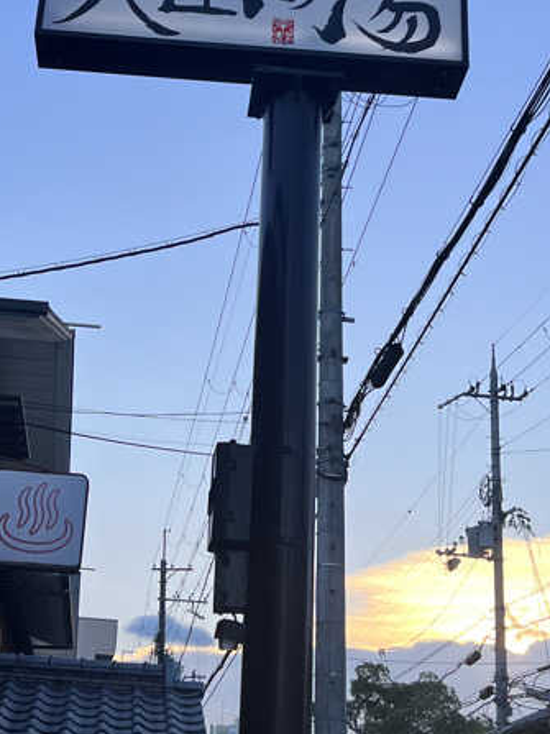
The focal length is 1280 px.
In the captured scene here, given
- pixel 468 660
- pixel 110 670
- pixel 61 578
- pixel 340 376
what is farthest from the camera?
pixel 468 660

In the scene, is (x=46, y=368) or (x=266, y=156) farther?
(x=46, y=368)

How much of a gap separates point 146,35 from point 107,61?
344 mm

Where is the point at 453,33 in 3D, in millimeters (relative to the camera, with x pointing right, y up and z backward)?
(1132, 2107, -8006)

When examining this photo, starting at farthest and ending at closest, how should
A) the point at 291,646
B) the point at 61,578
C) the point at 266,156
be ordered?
the point at 61,578 → the point at 266,156 → the point at 291,646

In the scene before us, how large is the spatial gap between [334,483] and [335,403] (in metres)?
0.96

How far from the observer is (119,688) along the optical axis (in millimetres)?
12049

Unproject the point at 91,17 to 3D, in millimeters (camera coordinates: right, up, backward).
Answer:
(-1141, 2175, -7724)

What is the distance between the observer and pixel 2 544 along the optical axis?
14.3 m

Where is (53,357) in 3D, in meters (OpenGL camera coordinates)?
(-4.02, 0.18, -23.06)

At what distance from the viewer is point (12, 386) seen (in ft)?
76.5

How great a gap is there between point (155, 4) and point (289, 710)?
438 cm

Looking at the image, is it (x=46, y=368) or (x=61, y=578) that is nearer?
(x=61, y=578)

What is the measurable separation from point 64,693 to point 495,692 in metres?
25.3

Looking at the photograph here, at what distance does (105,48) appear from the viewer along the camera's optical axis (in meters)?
7.72

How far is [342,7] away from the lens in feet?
25.8

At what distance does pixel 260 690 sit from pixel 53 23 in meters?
4.22

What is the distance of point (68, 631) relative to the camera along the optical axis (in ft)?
75.7

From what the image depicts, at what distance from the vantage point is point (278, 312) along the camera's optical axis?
631 centimetres

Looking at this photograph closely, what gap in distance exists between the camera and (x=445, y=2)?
8117 millimetres

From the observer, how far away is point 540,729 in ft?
139

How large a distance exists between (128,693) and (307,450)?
259 inches

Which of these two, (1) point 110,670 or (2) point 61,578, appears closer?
(1) point 110,670
